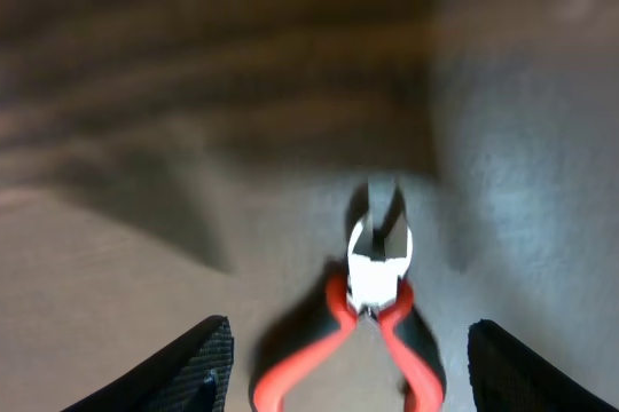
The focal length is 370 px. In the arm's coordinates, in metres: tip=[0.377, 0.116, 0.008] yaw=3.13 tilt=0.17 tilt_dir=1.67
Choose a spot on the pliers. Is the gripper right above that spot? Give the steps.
Pliers: at (368, 293)
Where the gripper would land: (348, 305)
Error right in the picture ≈ 0.006 m
Error up in the picture ≈ 0.005 m
Picture right, in the arm's axes = (cos(yaw), sin(yaw)) = (cos(3.13), sin(3.13)) = (-1.000, 0.012)
Picture up, in the arm's axes = (-sin(yaw), cos(yaw)) = (-0.012, -1.000)
Move = error right * picture right + error up * picture up = 0.006 * (-1.000, 0.012) + 0.005 * (-0.012, -1.000) = (-0.006, -0.005) m
New position = tip + move = (0.377, 0.116) + (-0.006, -0.005) = (0.371, 0.111) m
Distance to move = sqrt((-0.006)^2 + (-0.005)^2) = 0.008 m
Lined up (within 0.02 m)? 0.008 < 0.02, so yes
